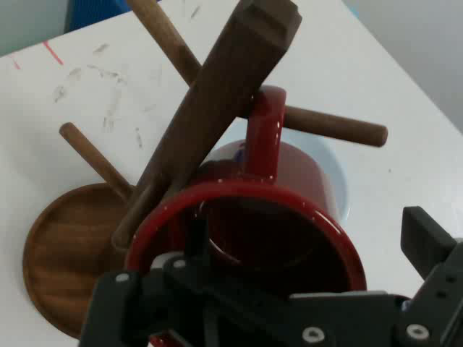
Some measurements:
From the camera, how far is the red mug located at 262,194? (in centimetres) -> 16.3
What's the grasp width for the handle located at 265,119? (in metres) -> 0.014
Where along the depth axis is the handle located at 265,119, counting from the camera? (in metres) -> 0.178
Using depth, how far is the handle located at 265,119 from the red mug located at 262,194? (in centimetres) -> 3.4
